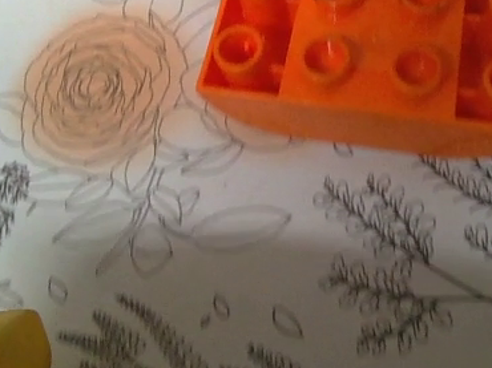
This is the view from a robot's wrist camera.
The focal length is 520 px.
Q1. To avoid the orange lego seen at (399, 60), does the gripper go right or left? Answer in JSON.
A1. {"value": "left"}

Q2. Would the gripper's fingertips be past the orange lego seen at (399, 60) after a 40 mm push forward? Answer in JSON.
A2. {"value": true}

